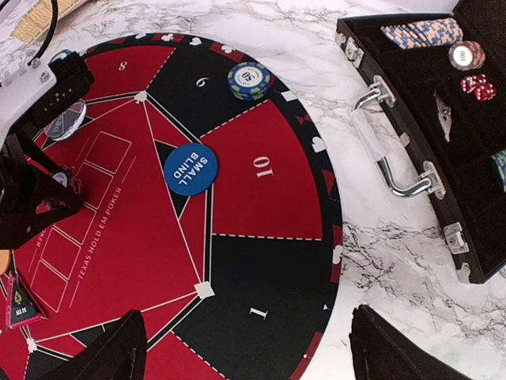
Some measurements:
(1) How far would the fingers have to move in a straight line to touch the black case at (471, 210)?
Solution: 205 millimeters
(2) Please report the left/right offset of the blue disc at (190, 168) from the gripper.
Solution: 48 millimeters to the left
(3) Along the gripper's pointing direction, would the blue disc at (190, 168) lie beyond a 400 millimeters advance?
Solution: no
